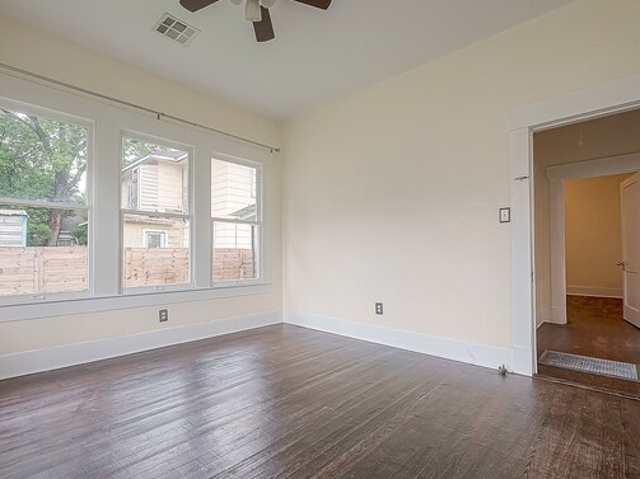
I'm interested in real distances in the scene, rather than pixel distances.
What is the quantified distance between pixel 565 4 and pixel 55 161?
444 centimetres

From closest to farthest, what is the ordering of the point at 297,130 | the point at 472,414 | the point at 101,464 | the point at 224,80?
1. the point at 101,464
2. the point at 472,414
3. the point at 224,80
4. the point at 297,130

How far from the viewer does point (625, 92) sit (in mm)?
2595

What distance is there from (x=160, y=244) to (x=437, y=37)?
11.2ft

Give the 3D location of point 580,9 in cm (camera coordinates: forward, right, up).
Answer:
(280, 198, 175)

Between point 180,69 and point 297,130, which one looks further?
point 297,130

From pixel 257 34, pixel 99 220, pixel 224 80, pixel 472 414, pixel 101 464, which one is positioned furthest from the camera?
pixel 224 80

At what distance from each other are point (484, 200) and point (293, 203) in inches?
101

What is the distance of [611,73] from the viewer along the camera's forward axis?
2675 mm

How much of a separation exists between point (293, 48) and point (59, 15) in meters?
1.94

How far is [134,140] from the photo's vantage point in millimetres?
3621

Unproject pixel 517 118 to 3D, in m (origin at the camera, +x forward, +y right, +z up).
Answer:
(3.06, 1.66, 1.02)

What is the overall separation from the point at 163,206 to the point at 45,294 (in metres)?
1.40

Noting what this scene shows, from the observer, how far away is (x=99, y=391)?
2.47 metres

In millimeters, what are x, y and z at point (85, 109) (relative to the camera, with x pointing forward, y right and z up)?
(3206, -2204, 1216)

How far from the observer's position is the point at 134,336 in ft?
11.4

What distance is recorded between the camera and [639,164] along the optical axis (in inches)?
178

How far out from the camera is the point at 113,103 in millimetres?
3396

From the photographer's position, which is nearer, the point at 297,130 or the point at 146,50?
the point at 146,50

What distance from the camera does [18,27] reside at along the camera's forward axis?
2842 millimetres

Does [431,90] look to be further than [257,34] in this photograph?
Yes

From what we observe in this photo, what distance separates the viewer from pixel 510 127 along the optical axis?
10.2 ft

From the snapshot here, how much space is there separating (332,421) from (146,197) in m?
2.96
